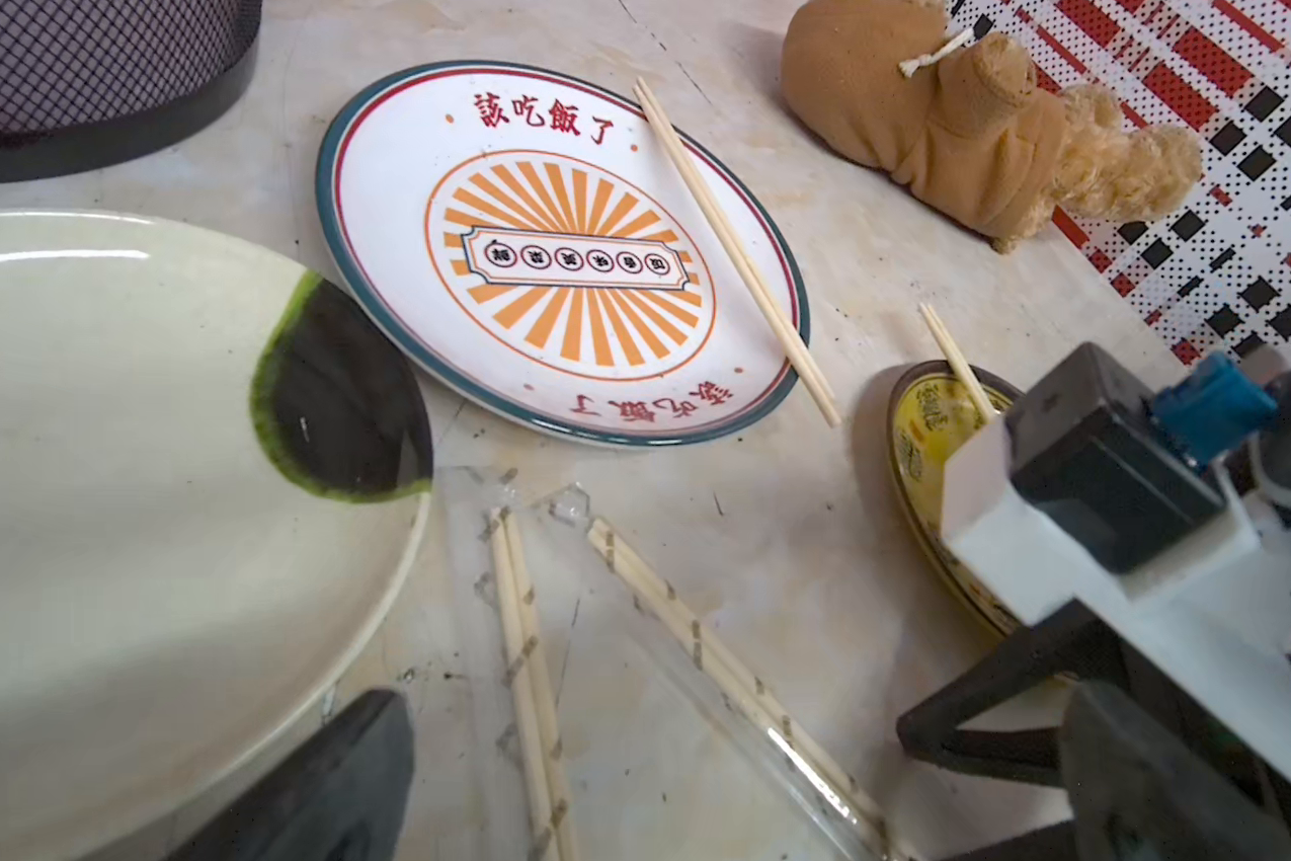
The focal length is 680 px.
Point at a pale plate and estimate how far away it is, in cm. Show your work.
Pixel: (15, 523)
Endpoints: (91, 213), (91, 852)
Apparent size = 852 - 213 = 639 px
True size ~ 14.8 cm
Distance = focal length * true size / apparent size = 680 * 14.8 / 639 = 15.7 cm
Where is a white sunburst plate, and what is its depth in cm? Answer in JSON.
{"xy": [380, 199], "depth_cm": 24.8}
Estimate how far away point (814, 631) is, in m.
0.24
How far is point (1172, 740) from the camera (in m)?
0.08
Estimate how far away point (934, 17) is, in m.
0.46
